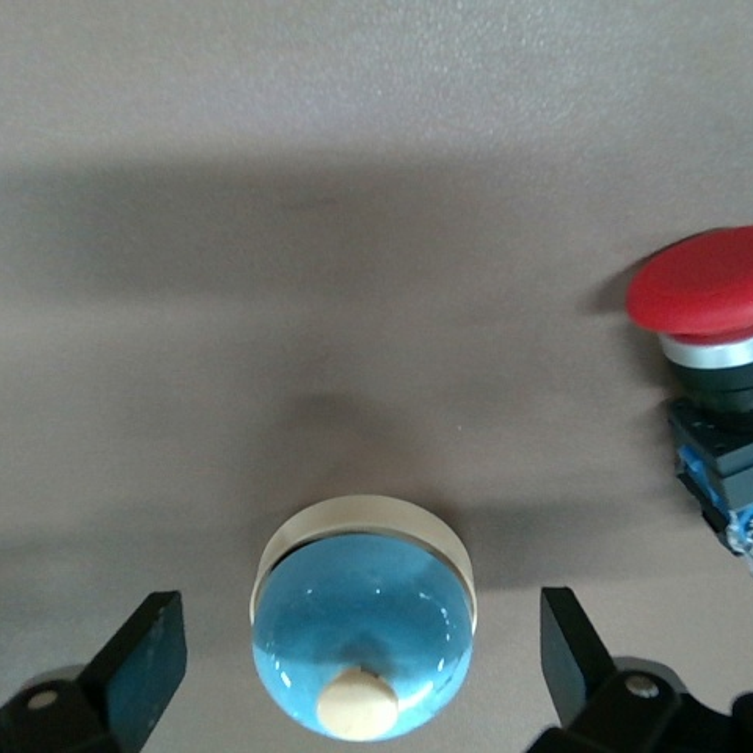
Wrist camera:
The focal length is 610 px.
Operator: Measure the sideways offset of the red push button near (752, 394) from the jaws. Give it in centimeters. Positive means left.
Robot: -8.3
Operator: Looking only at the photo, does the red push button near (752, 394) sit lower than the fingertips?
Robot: no
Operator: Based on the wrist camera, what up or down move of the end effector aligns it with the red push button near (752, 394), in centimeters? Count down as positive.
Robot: -6.1
